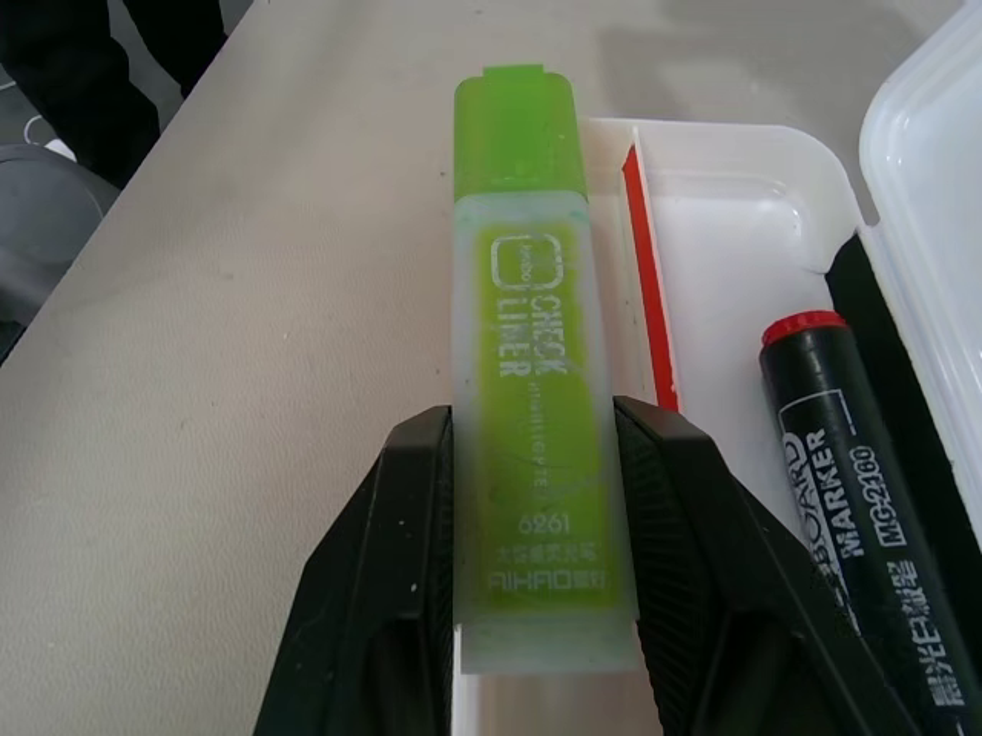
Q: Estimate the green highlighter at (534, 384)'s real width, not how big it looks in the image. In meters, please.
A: 0.023 m
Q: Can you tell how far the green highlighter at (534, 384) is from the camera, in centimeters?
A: 8.8 cm
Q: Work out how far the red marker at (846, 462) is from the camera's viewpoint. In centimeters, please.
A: 10.7 cm
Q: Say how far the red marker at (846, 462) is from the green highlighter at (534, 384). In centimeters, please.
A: 6.2 cm
